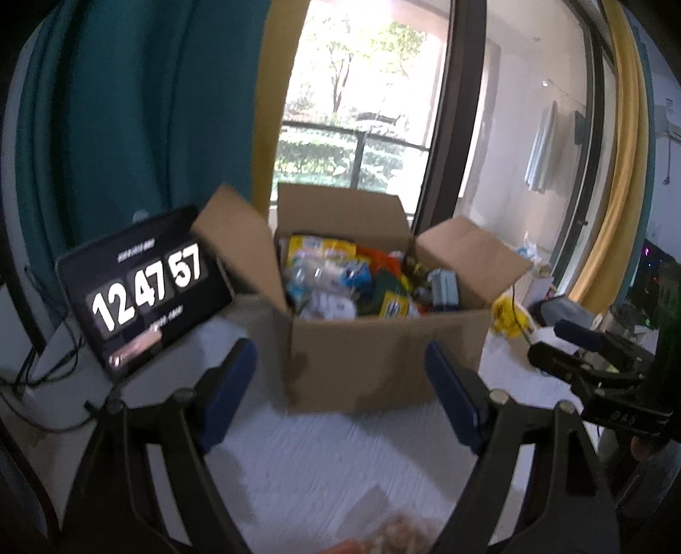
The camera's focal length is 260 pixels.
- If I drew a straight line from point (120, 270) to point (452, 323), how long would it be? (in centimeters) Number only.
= 41.9
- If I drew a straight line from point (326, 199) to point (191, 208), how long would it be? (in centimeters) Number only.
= 24.5
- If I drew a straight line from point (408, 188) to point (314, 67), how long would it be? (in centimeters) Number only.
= 126.0
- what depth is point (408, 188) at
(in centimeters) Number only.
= 210.3
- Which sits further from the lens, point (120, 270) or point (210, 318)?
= point (210, 318)
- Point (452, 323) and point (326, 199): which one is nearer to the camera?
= point (452, 323)
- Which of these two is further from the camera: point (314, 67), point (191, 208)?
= point (314, 67)
